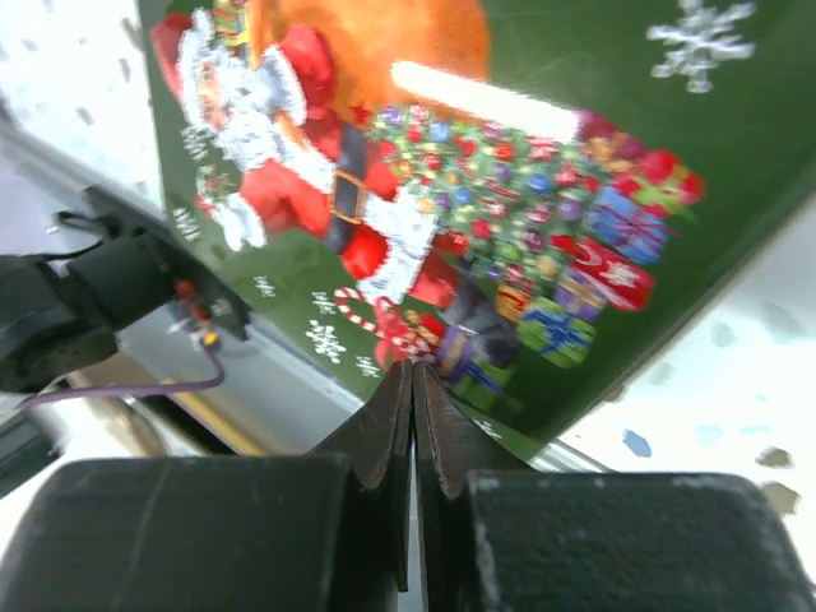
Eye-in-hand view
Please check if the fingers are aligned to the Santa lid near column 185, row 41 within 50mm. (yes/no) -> No.
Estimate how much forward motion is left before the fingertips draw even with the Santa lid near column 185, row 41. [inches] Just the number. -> 2.4
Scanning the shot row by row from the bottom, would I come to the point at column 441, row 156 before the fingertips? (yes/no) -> No.
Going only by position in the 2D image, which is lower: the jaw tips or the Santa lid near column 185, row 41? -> The jaw tips.
